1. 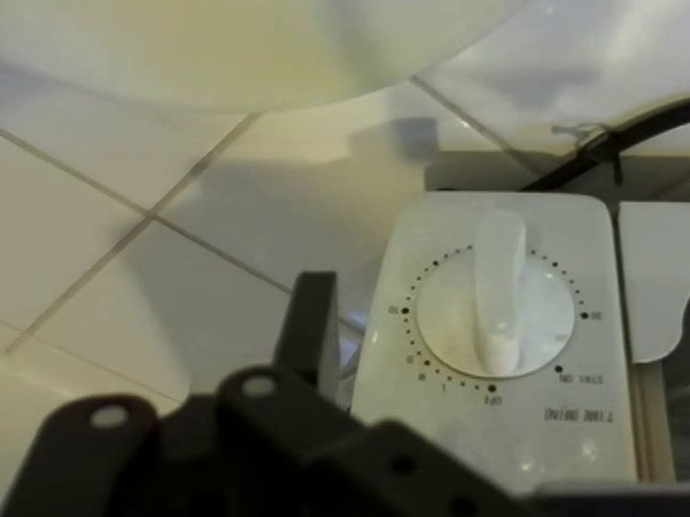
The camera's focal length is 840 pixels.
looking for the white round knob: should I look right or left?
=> right
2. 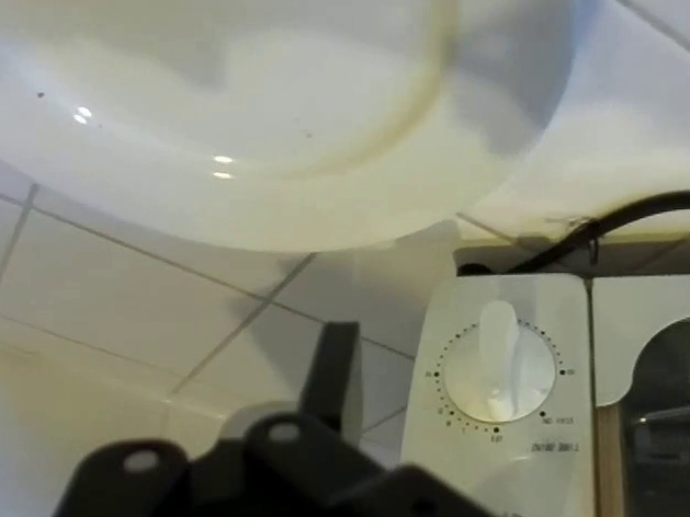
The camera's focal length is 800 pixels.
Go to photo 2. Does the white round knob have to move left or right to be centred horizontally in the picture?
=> left
